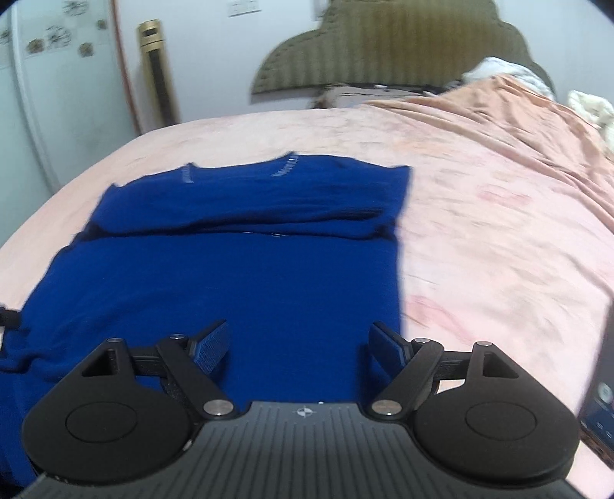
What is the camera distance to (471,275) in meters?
0.211

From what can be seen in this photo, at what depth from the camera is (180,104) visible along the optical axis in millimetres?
1379

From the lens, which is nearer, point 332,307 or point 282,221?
point 332,307

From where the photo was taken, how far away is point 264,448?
0.045m

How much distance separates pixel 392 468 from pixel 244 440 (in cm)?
2.9

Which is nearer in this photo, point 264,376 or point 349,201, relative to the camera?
point 264,376

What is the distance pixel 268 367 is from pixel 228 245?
14.0 cm

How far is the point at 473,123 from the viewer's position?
489 mm

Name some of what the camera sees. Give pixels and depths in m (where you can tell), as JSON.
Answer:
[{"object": "gold tower fan", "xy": [157, 73], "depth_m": 1.048}, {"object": "phone screen", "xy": [598, 407]}, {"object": "pink cover", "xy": [499, 230], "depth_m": 0.252}, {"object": "olive headboard", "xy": [403, 50], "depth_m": 1.186}]

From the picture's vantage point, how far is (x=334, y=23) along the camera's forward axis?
43.66 inches

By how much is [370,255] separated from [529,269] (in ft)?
0.518

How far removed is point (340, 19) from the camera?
1091mm

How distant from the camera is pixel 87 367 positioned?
0.064 metres

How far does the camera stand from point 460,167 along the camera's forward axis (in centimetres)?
37.1

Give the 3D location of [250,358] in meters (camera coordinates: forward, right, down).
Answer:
(0.178, -0.035, 0.066)

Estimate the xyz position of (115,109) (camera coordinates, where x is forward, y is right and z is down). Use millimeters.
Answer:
(1188, -1061, -837)

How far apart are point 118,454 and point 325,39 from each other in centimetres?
164.0

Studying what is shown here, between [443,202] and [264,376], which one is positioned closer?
[264,376]
